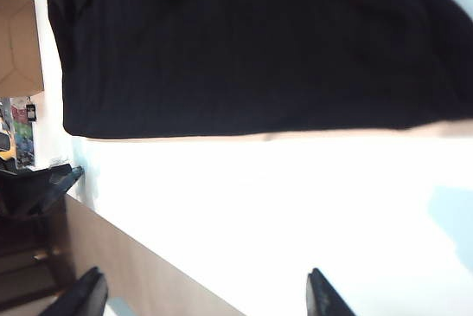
Prompt: The gripper tips — how far from the black cloth seen at (195,29)?
Response: approx. 16.3 cm

